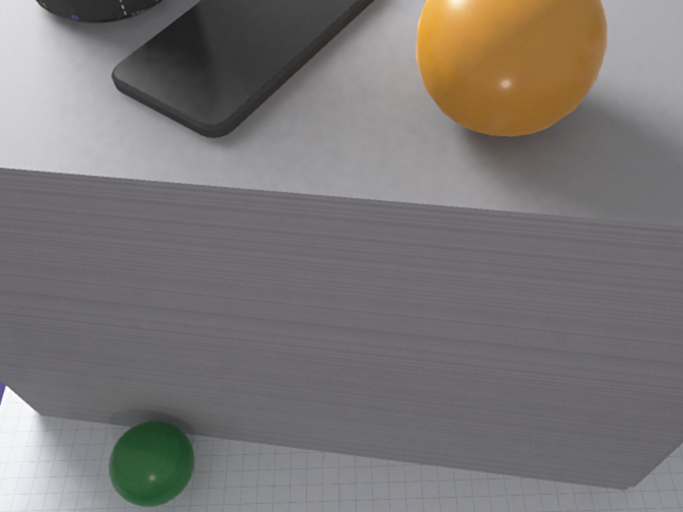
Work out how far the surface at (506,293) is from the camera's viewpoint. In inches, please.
Depth: 12.9 inches.
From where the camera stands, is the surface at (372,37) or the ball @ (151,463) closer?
The nearer one is the surface at (372,37).
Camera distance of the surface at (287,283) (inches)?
It's roughly 13.9 inches from the lens.
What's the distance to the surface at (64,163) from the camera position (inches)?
Maybe 12.1 inches.
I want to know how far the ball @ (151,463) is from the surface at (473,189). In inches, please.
Close to 14.1 inches.
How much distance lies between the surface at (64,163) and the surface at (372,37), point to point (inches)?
I get 6.4 inches.
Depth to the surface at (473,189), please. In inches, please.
The surface at (473,189) sits about 11.2 inches away.
